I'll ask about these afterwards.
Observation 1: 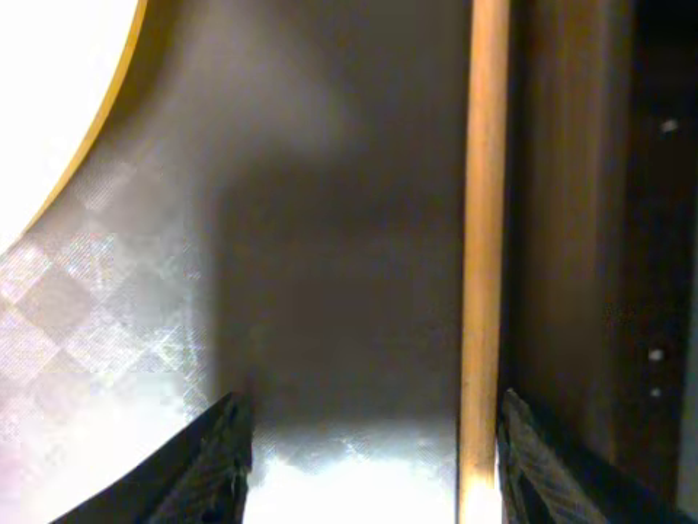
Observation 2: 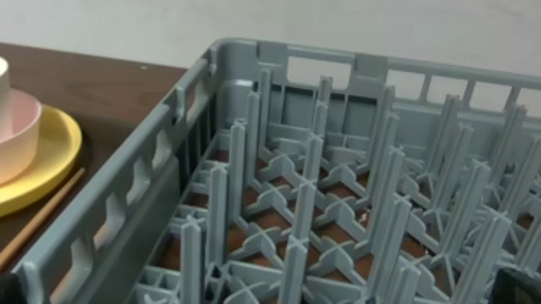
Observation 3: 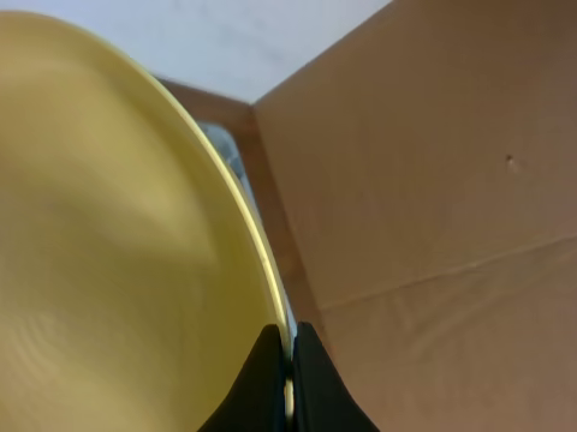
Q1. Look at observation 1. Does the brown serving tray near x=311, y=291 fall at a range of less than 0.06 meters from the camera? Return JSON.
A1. {"value": false}

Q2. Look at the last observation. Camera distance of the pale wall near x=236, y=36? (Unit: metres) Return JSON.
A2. {"value_m": 0.562}

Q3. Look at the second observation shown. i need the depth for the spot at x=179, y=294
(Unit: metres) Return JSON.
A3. {"value_m": 0.261}

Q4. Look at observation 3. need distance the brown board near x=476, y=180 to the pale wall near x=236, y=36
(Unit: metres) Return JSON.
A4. {"value_m": 0.398}

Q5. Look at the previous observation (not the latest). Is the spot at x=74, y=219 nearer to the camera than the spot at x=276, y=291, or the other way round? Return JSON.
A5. {"value": "spot at x=74, y=219"}

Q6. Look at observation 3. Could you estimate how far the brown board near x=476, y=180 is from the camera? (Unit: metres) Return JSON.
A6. {"value_m": 0.544}

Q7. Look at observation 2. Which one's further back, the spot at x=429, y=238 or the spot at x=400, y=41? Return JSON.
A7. {"value": "spot at x=400, y=41"}

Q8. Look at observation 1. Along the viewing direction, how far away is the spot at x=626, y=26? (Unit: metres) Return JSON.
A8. {"value_m": 0.087}

